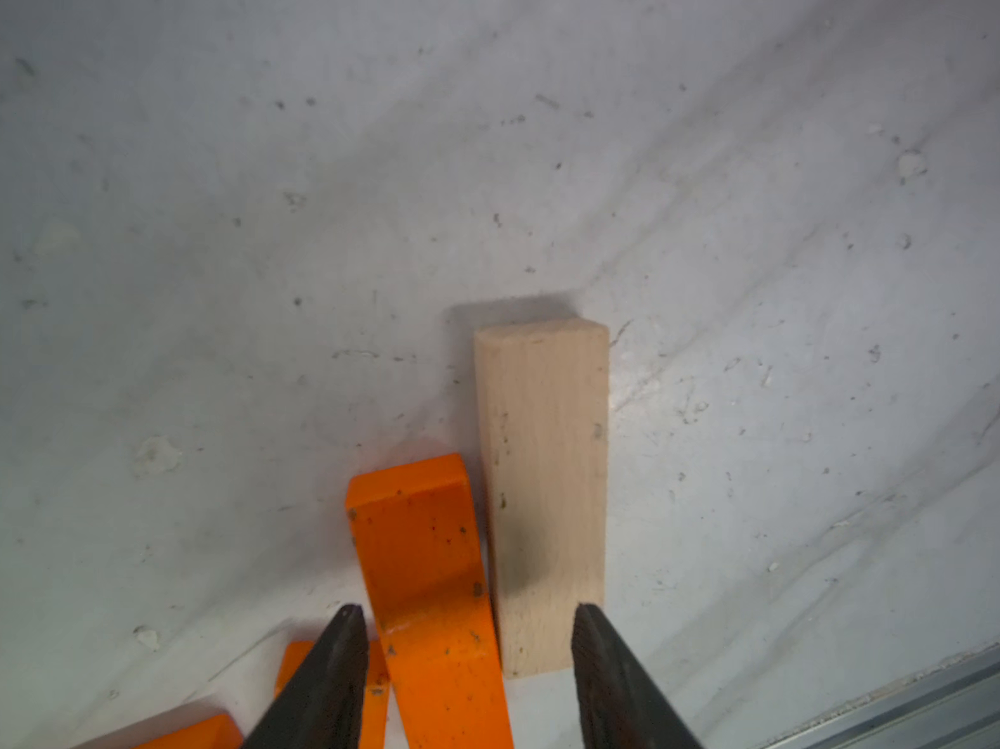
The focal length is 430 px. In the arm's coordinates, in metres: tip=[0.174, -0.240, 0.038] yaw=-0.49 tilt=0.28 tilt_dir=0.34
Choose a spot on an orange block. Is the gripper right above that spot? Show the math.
Orange block: at (423, 559)
Going straight down, the gripper lands at: (451, 585)
Error right in the image ≈ -0.007 m
Error up in the image ≈ 0.007 m
Image right, in the arm's axes = (cos(yaw), sin(yaw)) = (cos(-0.49), sin(-0.49)) = (0.882, -0.471)
Image up, in the arm's axes = (-sin(yaw), cos(yaw)) = (0.471, 0.882)
Move = error right × image right + error up × image up = -0.007 × (0.882, -0.471) + 0.007 × (0.471, 0.882) = (-0.003, 0.009) m
Target = tip + move = (0.174, -0.240) + (-0.003, 0.009) = (0.171, -0.231) m
Length of the move = √((-0.003)² + 0.009²) = 0.009 m
Lined up (within 0.02 m)? 0.009 < 0.02, so yes
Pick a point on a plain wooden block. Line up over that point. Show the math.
Plain wooden block: at (545, 474)
Going straight down, the gripper lands at: (451, 585)
Error right in the image ≈ 0.022 m
Error up in the image ≈ 0.027 m
Image right, in the arm's axes = (cos(yaw), sin(yaw)) = (cos(-0.49), sin(-0.49)) = (0.882, -0.471)
Image up, in the arm's axes = (-sin(yaw), cos(yaw)) = (0.471, 0.882)
Move = error right × image right + error up × image up = 0.022 × (0.882, -0.471) + 0.027 × (0.471, 0.882) = (0.032, 0.013) m
Target = tip + move = (0.174, -0.240) + (0.032, 0.013) = (0.206, -0.227) m
Length of the move = √(0.032² + 0.013²) = 0.035 m
Lined up before moving (within 0.02 m)? 0.035 ≥ 0.02, so no
